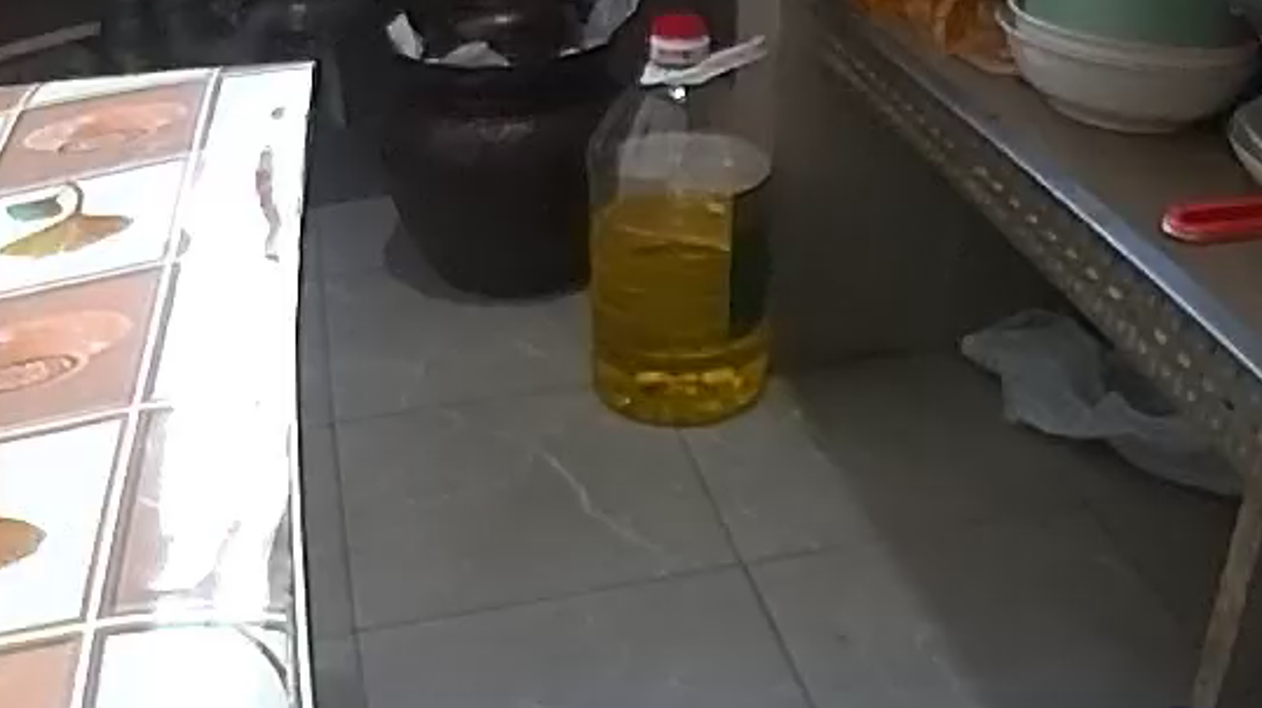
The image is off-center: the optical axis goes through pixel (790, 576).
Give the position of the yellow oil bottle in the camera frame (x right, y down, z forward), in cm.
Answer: (-13.0, -29.7, 112.1)
